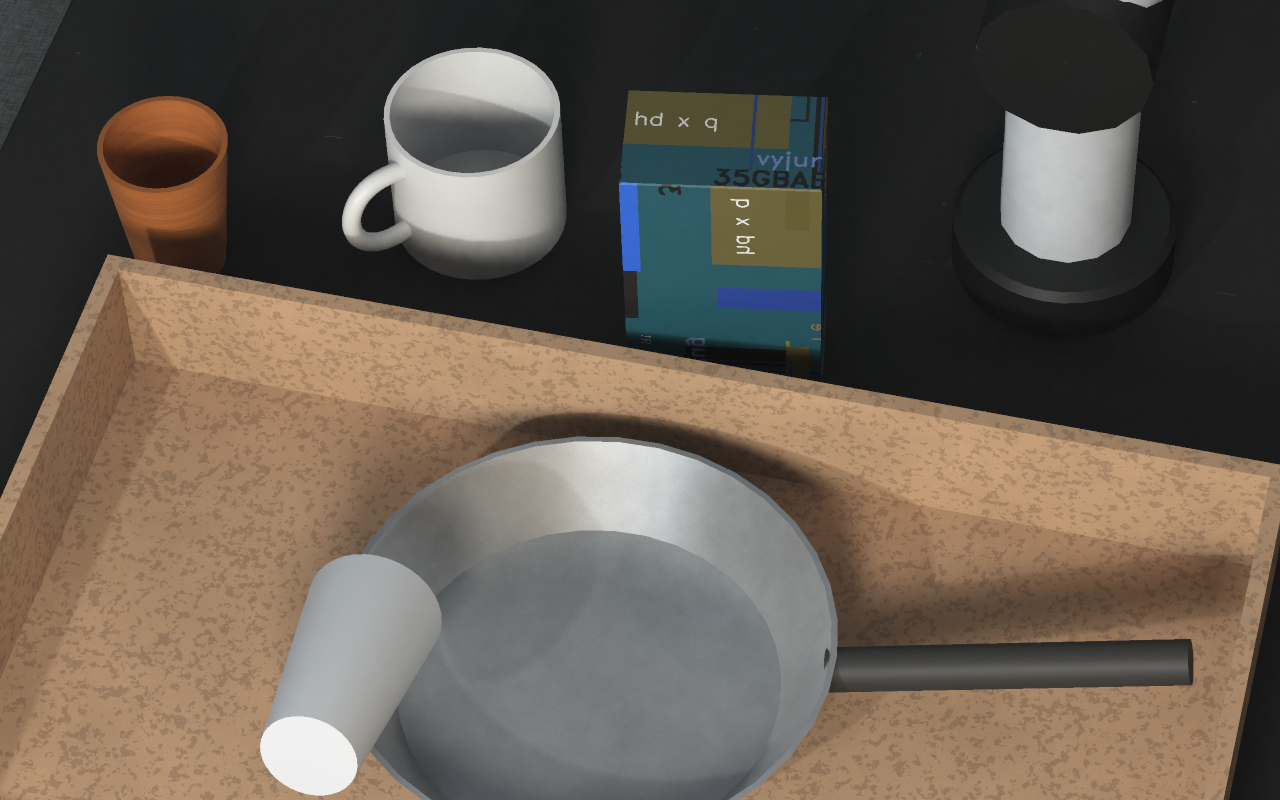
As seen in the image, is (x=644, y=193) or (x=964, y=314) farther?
(x=964, y=314)

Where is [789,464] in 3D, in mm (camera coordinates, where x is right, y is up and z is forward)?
(75, -32, 2118)

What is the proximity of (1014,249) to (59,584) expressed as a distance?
0.515 m

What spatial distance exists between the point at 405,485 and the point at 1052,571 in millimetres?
327

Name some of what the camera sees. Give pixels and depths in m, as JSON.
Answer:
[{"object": "mug", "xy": [469, 166], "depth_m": 2.267}, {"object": "box", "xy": [726, 228], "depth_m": 2.045}]

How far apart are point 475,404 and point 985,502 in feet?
0.862

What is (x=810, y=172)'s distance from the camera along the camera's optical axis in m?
2.026

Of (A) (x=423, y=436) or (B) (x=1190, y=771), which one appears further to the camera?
(A) (x=423, y=436)

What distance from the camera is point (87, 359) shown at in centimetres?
211.0

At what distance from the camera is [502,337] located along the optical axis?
2099mm

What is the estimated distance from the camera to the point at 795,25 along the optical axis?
2332 millimetres

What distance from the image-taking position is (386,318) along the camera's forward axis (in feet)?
6.919

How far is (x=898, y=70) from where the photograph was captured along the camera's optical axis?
230.8 cm

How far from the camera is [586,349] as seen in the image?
2092mm

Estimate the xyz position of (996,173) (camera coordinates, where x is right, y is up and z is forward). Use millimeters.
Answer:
(186, 118, 2212)

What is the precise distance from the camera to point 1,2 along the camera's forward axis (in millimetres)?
3592

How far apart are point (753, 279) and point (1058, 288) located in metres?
0.181
